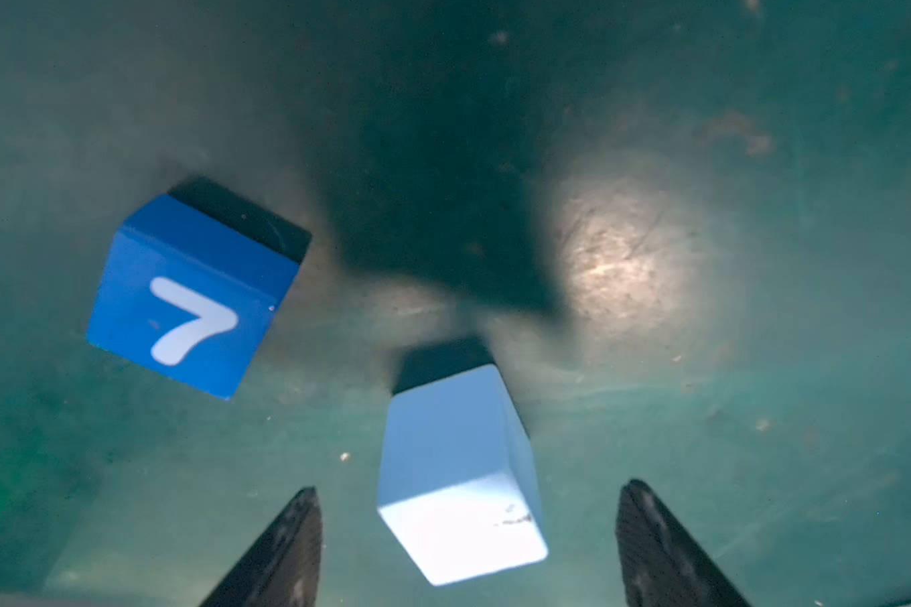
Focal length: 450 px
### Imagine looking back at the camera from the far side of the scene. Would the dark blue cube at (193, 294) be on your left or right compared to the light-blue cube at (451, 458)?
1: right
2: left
1: right

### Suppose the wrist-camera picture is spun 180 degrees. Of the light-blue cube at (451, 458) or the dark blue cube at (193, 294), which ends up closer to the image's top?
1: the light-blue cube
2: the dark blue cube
1: the light-blue cube

